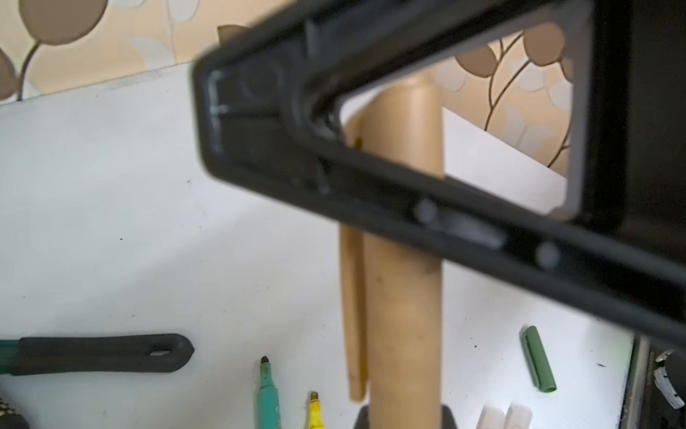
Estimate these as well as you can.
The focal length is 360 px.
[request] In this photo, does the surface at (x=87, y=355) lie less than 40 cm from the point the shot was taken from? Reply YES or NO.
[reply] YES
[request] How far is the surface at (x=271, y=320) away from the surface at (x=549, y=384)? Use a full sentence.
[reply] The surface at (x=271, y=320) and the surface at (x=549, y=384) are 25.0 cm apart.
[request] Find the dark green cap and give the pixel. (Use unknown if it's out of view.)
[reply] (x=538, y=358)
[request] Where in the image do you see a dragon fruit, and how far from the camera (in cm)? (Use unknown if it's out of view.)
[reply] unknown
